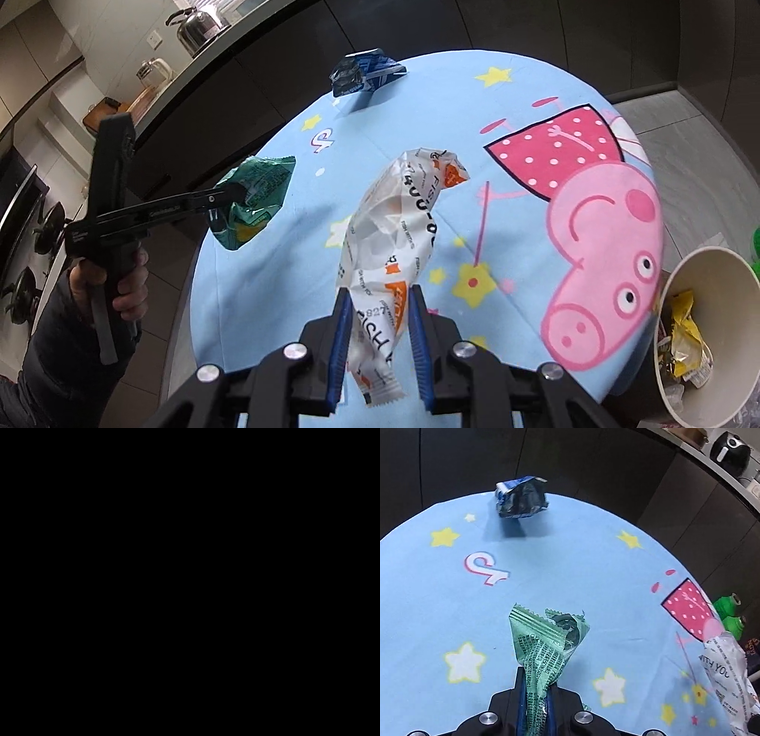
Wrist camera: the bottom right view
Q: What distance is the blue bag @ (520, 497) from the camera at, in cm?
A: Looks like 26.7 cm.
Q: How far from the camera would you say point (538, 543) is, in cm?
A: I'd say 30.5 cm.
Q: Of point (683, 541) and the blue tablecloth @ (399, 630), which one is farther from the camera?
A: Point (683, 541), by depth.
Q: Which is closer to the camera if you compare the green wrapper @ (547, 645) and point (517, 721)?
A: Pretty sure it's point (517, 721).
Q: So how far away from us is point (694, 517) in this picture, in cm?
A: Estimated at 125.6 cm.
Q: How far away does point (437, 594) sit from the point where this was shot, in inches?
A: It's roughly 8.1 in from the lens.
